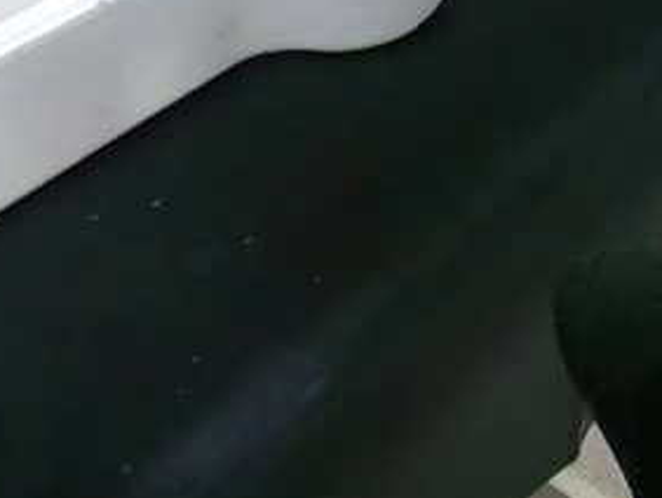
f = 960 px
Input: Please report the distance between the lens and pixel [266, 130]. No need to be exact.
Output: about 20 centimeters
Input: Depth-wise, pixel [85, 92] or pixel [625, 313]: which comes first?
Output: pixel [625, 313]
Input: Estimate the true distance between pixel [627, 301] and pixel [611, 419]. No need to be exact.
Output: about 1 centimeter
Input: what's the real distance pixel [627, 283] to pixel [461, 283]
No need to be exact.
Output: about 9 centimeters
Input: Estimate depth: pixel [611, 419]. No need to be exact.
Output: about 10 centimeters
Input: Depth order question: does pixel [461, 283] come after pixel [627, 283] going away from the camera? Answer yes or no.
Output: yes
